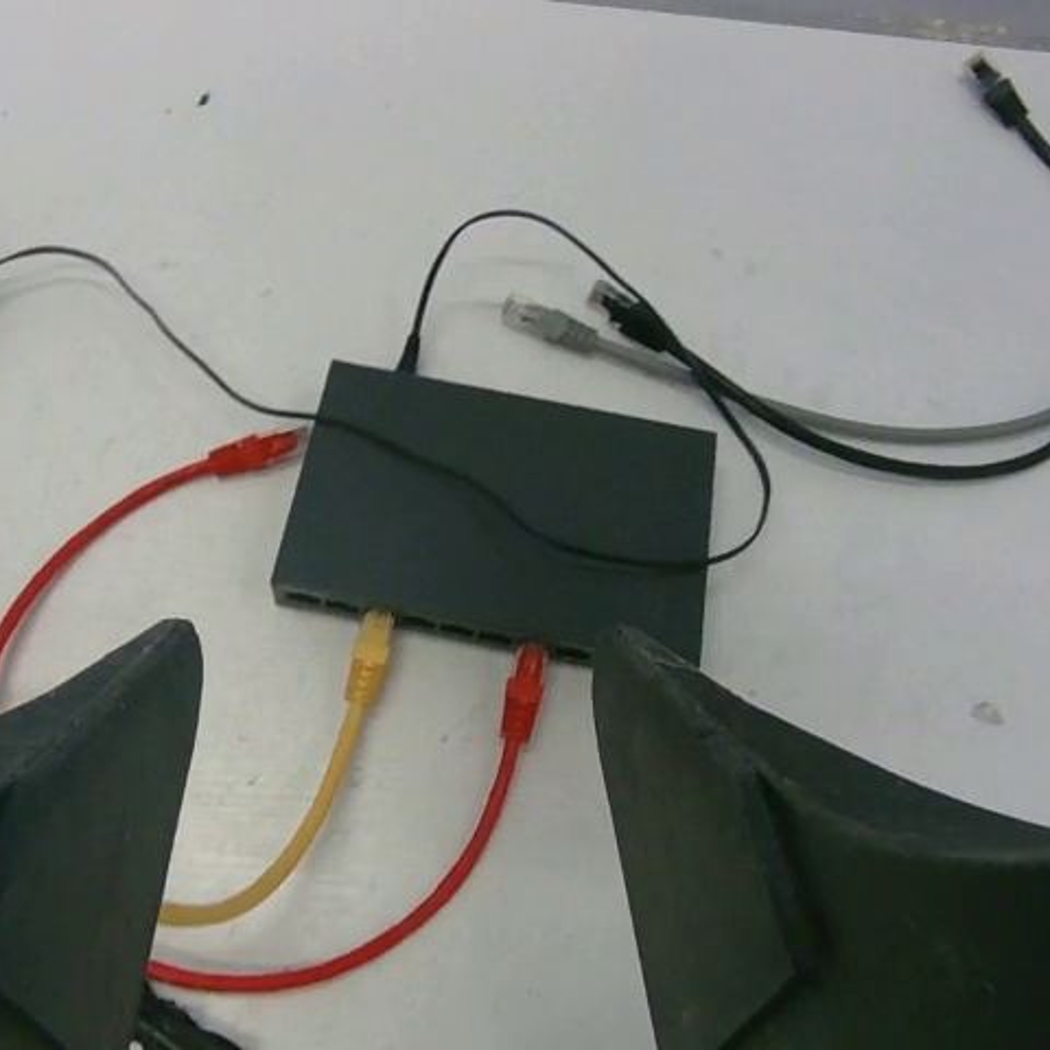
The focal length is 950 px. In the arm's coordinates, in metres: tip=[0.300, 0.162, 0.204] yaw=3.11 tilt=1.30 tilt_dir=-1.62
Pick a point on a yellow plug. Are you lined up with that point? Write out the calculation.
Yellow plug: pixel (370, 650)
Where the gripper would land if lowered vertically: (376, 817)
Error right in the picture: about -0.003 m
Error up in the picture: about 0.056 m
Picture right, in the arm's axes = (cos(yaw), sin(yaw)) = (cos(3.11), sin(3.11)) = (-1.000, 0.032)
Picture up, in the arm's axes = (-sin(yaw), cos(yaw)) = (-0.032, -1.000)
Move = error right * picture right + error up * picture up = -0.003 * (-1.000, 0.032) + 0.056 * (-0.032, -1.000) = (0.001, -0.056) m
Goal = tip + move = (0.300, 0.162) + (0.001, -0.056) = (0.301, 0.106) m
Length of the move = sqrt(0.001^2 + (-0.056)^2) = 0.056 m
Lined up (within 0.02 m)? 0.056 >= 0.02, so no
